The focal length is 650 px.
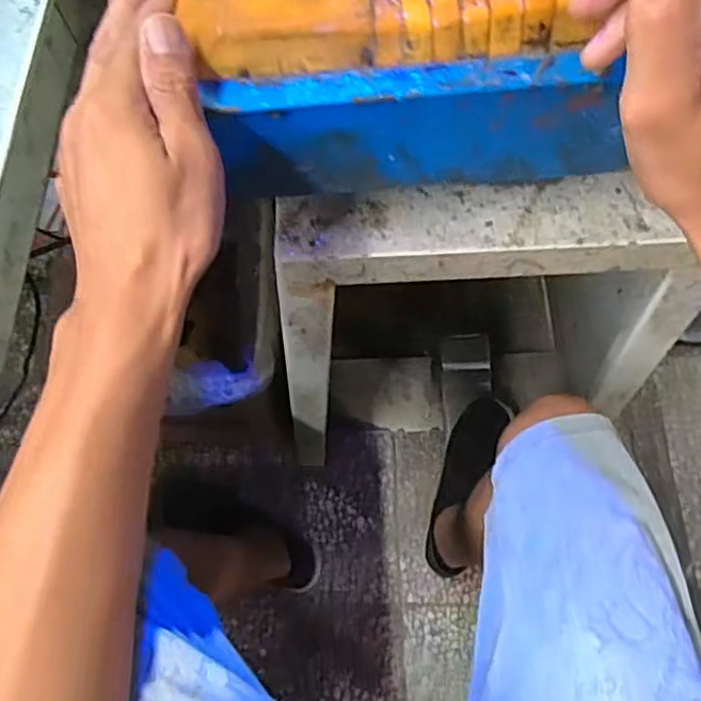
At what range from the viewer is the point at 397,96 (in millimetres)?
287

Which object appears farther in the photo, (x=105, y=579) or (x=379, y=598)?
(x=379, y=598)

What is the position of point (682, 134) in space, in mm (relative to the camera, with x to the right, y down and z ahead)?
(113, -74, 219)

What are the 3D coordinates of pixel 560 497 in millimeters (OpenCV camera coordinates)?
(152, 105, 490)

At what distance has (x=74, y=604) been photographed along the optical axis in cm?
25.1

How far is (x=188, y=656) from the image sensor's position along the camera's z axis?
48.7 cm

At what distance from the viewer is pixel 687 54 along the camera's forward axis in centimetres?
20.2

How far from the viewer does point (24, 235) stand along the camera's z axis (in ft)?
1.346

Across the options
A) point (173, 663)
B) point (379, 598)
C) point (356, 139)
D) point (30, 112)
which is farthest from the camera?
point (379, 598)

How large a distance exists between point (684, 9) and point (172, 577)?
53.8 centimetres

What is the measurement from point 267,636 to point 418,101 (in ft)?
2.823

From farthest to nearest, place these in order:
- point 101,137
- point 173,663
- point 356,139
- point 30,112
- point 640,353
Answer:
point 640,353
point 173,663
point 30,112
point 356,139
point 101,137

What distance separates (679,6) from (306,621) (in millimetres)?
933

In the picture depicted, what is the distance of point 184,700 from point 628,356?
45.3cm

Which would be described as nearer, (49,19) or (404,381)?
(49,19)

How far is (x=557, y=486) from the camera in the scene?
494 mm

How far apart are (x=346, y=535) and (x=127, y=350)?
797 mm

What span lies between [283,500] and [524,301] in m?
0.510

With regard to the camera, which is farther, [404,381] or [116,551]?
[404,381]

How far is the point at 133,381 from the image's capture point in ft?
0.884

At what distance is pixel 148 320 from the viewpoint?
0.272m

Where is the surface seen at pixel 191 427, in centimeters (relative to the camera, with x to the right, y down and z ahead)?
(-25.7, 12.1, 105.6)

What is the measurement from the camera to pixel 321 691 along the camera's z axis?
0.935 m
